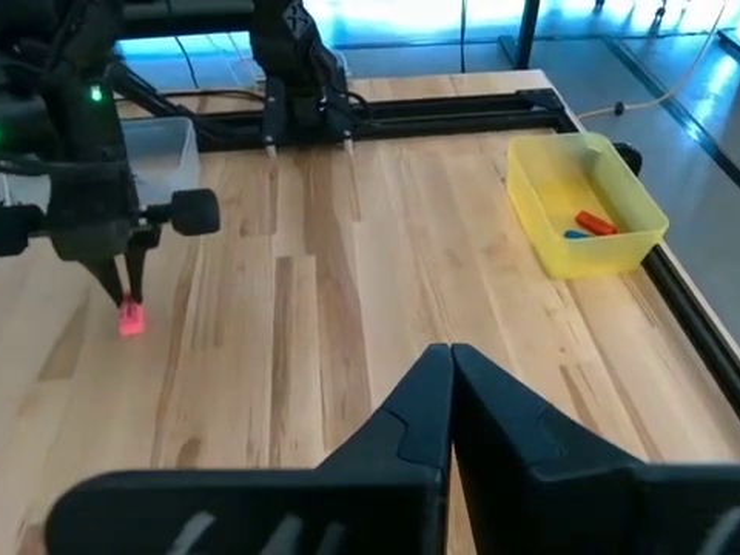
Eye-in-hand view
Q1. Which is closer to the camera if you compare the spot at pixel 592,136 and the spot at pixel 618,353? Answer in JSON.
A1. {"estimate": "spot at pixel 618,353"}

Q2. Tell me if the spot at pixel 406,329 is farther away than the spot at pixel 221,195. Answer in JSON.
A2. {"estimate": false}

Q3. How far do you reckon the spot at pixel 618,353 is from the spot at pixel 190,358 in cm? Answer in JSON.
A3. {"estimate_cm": 41.2}

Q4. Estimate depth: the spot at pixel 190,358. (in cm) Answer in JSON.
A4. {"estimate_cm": 48.8}

